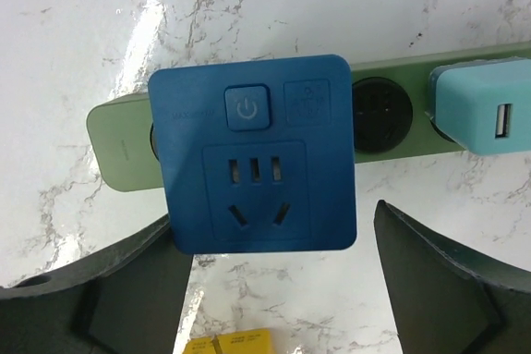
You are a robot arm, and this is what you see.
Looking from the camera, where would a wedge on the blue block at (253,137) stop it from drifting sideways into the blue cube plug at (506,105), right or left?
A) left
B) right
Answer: B)
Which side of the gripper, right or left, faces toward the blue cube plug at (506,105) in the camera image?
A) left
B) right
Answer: B)
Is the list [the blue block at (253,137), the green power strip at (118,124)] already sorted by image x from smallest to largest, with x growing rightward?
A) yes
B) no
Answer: B)
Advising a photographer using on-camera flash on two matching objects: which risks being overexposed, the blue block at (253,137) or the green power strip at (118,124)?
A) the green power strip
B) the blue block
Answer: B)
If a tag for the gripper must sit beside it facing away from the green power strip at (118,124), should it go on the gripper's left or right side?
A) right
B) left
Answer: A)
